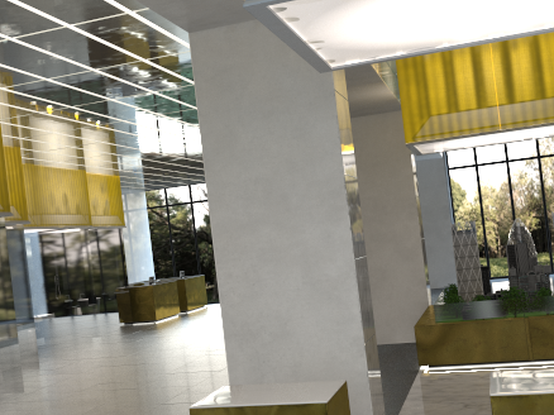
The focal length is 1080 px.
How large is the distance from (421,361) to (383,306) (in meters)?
5.69

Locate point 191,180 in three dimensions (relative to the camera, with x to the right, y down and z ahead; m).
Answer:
(-3.81, -1.28, 51.15)

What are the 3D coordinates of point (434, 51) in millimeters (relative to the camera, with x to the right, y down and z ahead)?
(1251, -1313, 10151)

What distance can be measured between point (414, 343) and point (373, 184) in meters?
3.80

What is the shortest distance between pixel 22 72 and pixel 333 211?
21.5 feet

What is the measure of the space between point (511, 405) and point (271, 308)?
401 centimetres

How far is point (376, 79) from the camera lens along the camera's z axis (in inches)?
828

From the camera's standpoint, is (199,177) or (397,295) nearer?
(397,295)

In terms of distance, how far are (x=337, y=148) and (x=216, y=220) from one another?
1.63 meters

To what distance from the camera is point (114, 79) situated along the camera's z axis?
19.7 metres

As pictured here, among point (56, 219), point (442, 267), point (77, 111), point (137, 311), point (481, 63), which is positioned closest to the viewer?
point (481, 63)

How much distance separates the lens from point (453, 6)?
8349mm

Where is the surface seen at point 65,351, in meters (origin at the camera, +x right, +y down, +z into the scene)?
(-6.29, 4.41, 33.09)

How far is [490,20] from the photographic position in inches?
362

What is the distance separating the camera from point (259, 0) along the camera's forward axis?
23.0 feet

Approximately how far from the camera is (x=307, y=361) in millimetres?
13661

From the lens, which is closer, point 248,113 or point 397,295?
point 248,113

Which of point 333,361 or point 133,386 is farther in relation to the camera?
point 133,386

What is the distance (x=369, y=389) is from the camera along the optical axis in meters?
13.5

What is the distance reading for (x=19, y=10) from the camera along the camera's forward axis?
1341 cm

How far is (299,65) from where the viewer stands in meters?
13.7

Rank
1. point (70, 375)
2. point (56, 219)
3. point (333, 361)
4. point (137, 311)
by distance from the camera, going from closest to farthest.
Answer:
point (333, 361) < point (70, 375) < point (56, 219) < point (137, 311)

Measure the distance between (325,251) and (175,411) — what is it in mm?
6028
